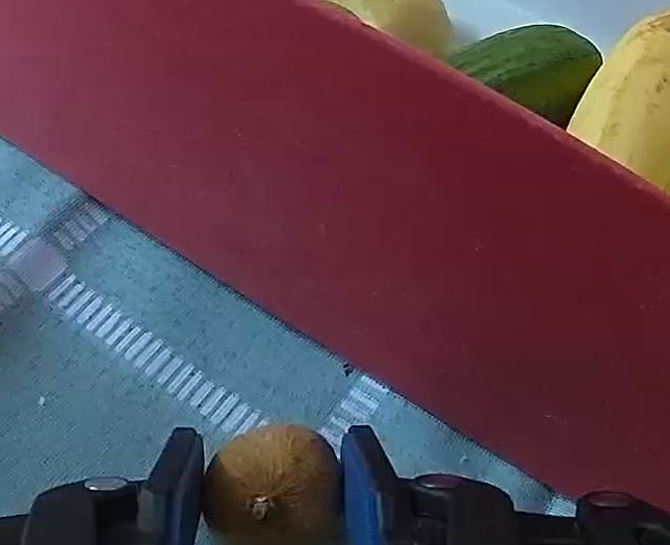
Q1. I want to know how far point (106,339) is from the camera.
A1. ~19.1 cm.

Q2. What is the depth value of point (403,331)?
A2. ~17.2 cm.

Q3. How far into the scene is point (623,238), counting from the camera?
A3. ~12.1 cm.

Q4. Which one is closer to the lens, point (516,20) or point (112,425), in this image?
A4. Point (112,425).

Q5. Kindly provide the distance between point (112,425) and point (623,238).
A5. ~12.3 cm.

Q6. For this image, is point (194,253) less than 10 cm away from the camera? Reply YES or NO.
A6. NO.

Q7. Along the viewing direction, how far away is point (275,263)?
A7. ~18.1 cm.

